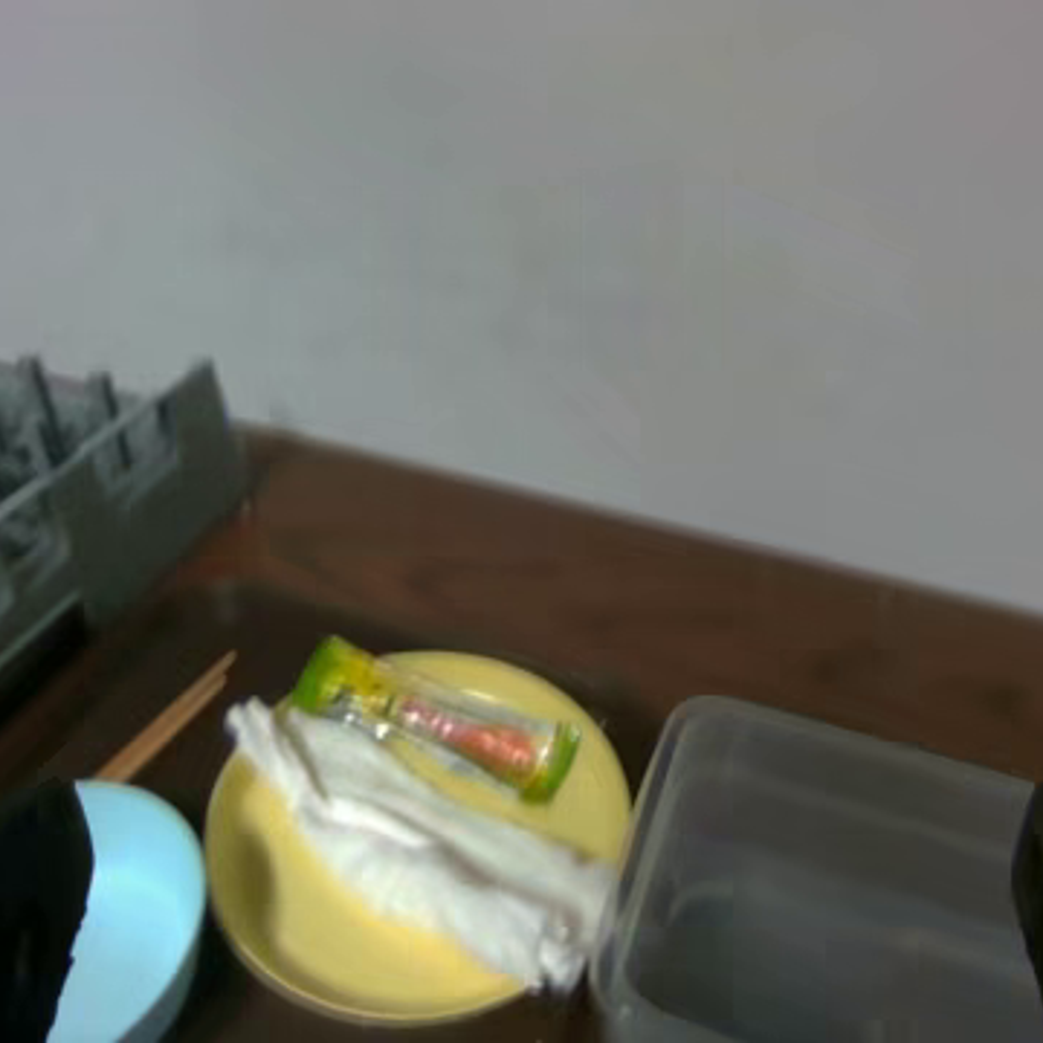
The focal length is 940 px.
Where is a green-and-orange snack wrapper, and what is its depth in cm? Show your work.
Position in the image: (357, 690)
Opposite edges: (306, 672), (569, 770)
Span in pixels = sqrt((569 - 306)**2 + (770 - 672)**2) = 281 px
True span ~ 13.6 cm
Depth = focal length * true span / span in pixels = 940 * 13.6 / 281 = 45.5 cm
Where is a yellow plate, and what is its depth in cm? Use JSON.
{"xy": [363, 969], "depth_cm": 37.4}
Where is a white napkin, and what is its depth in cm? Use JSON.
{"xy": [453, 870], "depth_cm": 37.6}
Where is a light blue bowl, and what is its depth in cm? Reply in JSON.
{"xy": [137, 937], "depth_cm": 38.1}
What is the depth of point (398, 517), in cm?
61.8
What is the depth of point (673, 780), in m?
0.343
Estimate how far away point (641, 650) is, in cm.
53.0
